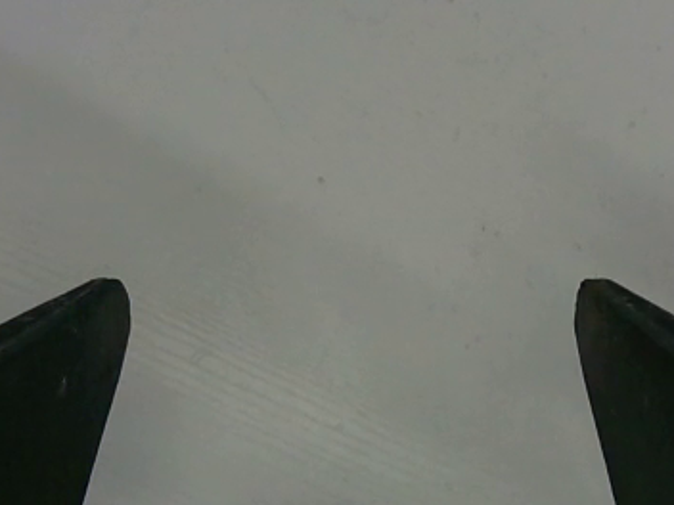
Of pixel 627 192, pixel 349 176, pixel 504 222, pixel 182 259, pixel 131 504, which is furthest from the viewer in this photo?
pixel 627 192

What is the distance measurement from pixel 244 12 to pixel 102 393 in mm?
219

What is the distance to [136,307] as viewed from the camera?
0.278 meters

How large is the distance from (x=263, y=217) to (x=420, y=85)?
4.09 inches

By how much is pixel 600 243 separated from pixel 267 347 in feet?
0.607

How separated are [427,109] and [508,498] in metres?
0.178

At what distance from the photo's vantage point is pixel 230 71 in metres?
0.310

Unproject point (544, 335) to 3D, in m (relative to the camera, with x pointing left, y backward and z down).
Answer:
(-0.098, -0.350, 0.039)

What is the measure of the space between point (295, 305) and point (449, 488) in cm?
10.2

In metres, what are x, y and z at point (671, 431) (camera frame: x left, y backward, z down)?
(-0.046, -0.101, 0.025)

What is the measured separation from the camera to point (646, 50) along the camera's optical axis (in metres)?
0.417

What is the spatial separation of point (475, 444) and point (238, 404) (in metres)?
0.107

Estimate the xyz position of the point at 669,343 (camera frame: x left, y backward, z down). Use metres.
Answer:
(-0.047, -0.104, 0.013)

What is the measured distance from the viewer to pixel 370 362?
31.2 cm

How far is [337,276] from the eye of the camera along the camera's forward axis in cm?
31.2

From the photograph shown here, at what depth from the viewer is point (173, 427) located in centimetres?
27.6

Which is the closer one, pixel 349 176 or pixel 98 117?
pixel 98 117

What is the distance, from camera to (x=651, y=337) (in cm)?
10.8

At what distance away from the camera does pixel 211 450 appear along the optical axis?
0.280m

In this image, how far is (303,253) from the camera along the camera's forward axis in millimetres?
308

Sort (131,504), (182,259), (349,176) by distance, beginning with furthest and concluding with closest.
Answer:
(349,176) → (182,259) → (131,504)

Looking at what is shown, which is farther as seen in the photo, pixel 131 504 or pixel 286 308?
pixel 286 308

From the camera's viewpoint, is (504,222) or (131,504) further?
(504,222)
